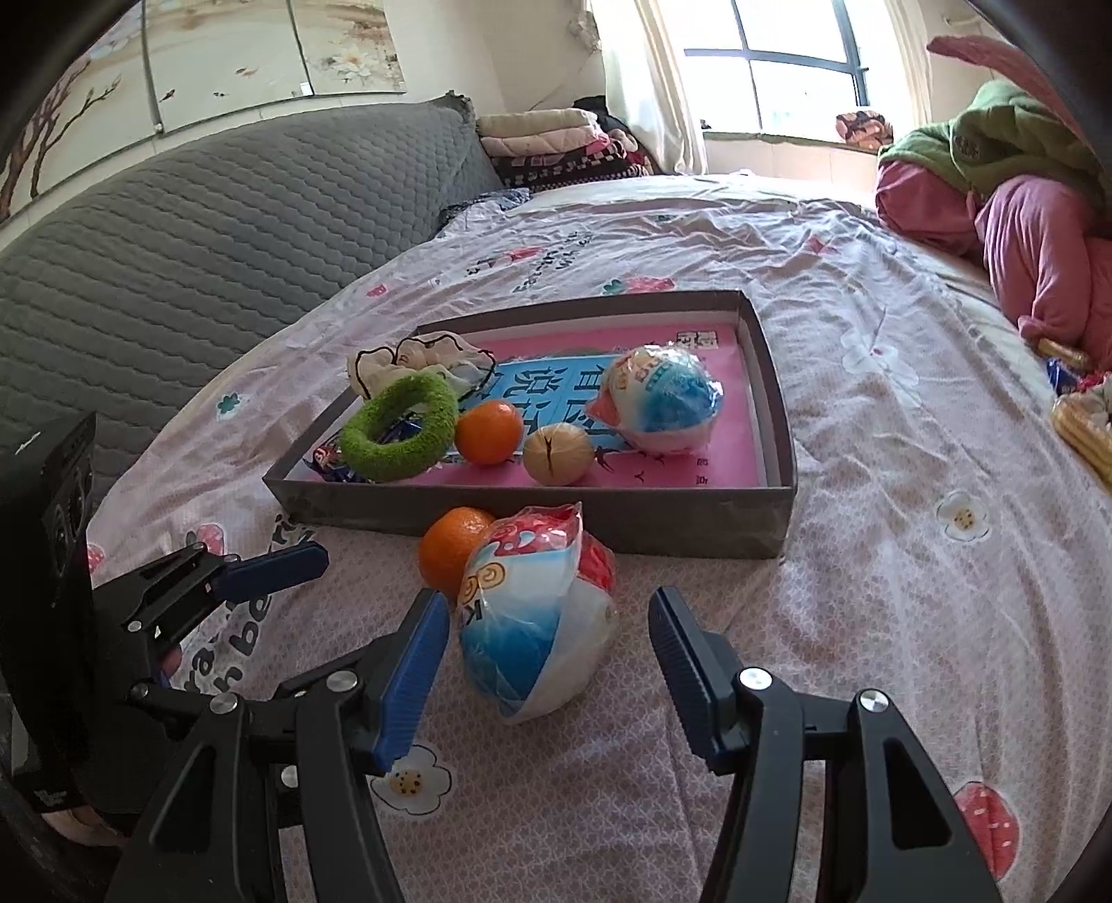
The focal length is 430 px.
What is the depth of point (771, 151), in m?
1.734
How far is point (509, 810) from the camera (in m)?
0.109
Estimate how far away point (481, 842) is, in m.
0.101
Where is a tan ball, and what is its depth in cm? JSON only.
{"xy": [557, 453], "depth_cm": 18.5}
